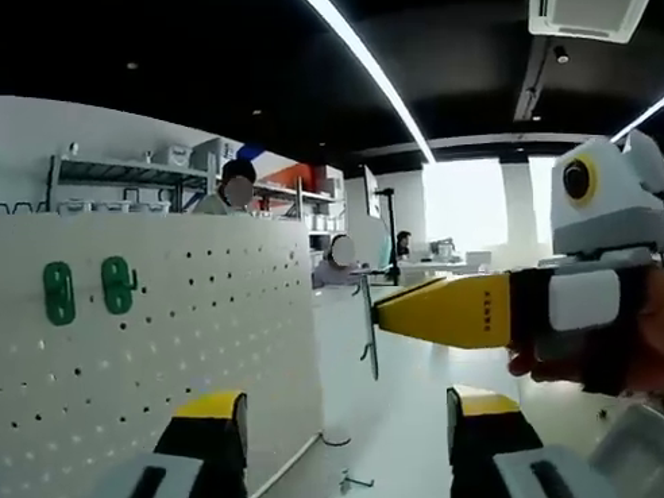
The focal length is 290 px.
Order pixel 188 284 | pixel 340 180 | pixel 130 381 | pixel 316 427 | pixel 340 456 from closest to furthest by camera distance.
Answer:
pixel 130 381, pixel 188 284, pixel 340 456, pixel 316 427, pixel 340 180

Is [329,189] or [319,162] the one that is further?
[319,162]

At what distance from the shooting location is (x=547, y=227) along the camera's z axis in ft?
13.722

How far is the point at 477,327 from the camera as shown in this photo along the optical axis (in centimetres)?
8.6

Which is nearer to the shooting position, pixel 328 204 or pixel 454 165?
pixel 328 204

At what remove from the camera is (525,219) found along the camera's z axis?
435.9 cm

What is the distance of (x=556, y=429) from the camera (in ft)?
1.001

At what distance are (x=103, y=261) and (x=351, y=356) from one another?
2.428 ft

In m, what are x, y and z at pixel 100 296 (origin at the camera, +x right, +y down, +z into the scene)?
(-0.175, 0.033, 0.161)

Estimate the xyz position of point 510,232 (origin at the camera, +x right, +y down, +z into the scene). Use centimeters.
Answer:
(324.2, -32.3, 446.8)

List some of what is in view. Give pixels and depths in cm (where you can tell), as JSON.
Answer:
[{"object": "white pegboard mounting plate", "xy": [109, 389]}, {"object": "white table", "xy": [379, 497], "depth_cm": 26.7}, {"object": "thin hook", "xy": [370, 329]}]

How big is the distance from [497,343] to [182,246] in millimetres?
251

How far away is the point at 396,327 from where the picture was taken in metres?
0.100

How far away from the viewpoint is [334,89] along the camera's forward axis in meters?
2.973

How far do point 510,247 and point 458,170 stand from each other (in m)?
1.735

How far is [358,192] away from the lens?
17.617 ft

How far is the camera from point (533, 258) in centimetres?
429.0

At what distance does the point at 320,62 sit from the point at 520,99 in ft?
8.915
